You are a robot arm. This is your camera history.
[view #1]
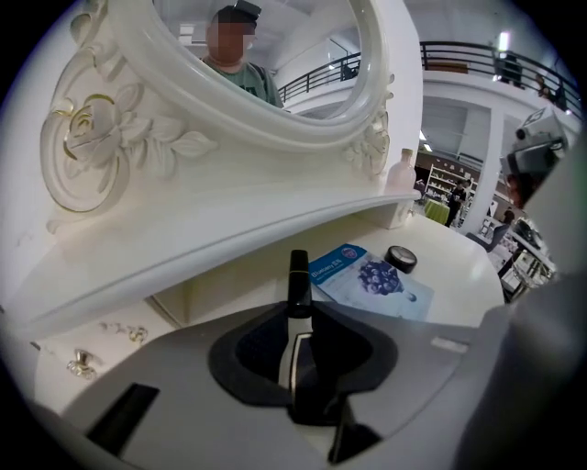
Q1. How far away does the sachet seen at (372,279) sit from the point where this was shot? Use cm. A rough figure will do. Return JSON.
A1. {"value_cm": 16}

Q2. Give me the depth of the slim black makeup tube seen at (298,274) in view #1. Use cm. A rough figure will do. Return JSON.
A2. {"value_cm": 12}

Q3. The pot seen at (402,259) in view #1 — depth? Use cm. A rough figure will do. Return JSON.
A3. {"value_cm": 17}

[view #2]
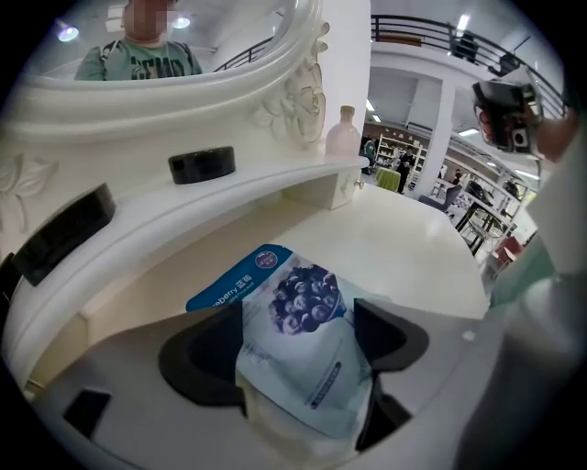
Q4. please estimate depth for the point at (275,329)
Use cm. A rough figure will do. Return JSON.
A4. {"value_cm": 9}

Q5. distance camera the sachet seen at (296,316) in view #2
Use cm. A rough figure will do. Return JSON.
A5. {"value_cm": 10}

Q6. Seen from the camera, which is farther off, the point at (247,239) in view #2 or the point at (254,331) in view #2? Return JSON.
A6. {"value": "point at (247,239) in view #2"}

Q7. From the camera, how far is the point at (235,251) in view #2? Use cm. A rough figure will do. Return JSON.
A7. {"value_cm": 16}

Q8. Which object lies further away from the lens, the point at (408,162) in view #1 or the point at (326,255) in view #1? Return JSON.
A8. {"value": "point at (408,162) in view #1"}

